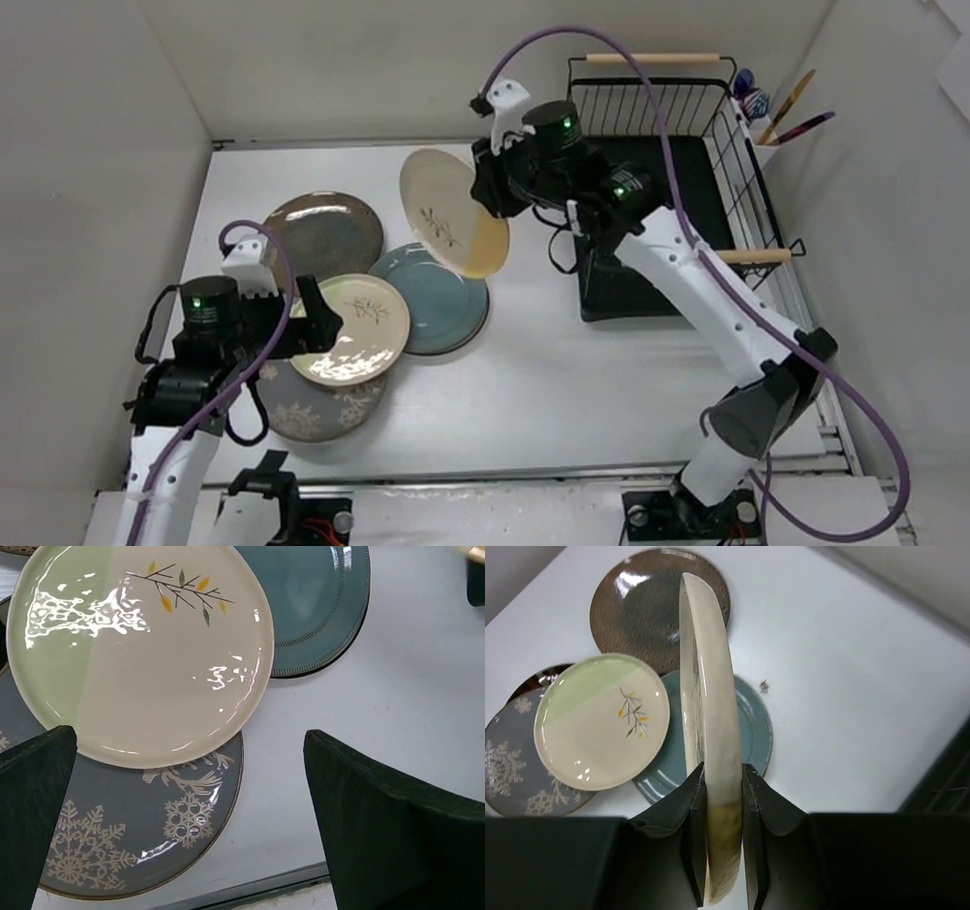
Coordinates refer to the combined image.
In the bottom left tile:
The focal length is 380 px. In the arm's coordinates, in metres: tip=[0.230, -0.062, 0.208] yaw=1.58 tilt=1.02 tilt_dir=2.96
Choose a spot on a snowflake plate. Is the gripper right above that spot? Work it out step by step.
Snowflake plate: pixel (138, 826)
Spot straight below the gripper: (135, 734)
Error right in the picture ~ 0.006 m
Error up in the picture ~ -0.075 m
Picture right, in the arm's axes = (cos(yaw), sin(yaw)) = (cos(1.58), sin(1.58)) = (-0.009, 1.000)
Picture up, in the arm's axes = (-sin(yaw), cos(yaw)) = (-1.000, -0.009)
Move = error right * picture right + error up * picture up = 0.006 * (-0.009, 1.000) + (-0.075) * (-1.000, -0.009) = (0.075, 0.007) m
New position = tip + move = (0.230, -0.062) + (0.075, 0.007) = (0.305, -0.055) m
Length of the move = sqrt(0.075**2 + 0.007**2) = 0.075 m
Lined up (within 0.02 m)? 0.075 >= 0.02, so no
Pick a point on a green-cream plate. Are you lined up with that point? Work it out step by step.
Green-cream plate: pixel (138, 638)
Spot straight below the gripper: (135, 734)
Error right in the picture ~ 0.001 m
Error up in the picture ~ 0.075 m
Picture right, in the arm's axes = (cos(yaw), sin(yaw)) = (cos(1.58), sin(1.58)) = (-0.009, 1.000)
Picture up, in the arm's axes = (-sin(yaw), cos(yaw)) = (-1.000, -0.009)
Move = error right * picture right + error up * picture up = 0.001 * (-0.009, 1.000) + 0.075 * (-1.000, -0.009) = (-0.075, 0.000) m
New position = tip + move = (0.230, -0.062) + (-0.075, 0.000) = (0.155, -0.062) m
Length of the move = sqrt((-0.075)**2 + 0.000**2) = 0.075 m
Lined up (within 0.02 m)? 0.075 >= 0.02, so no
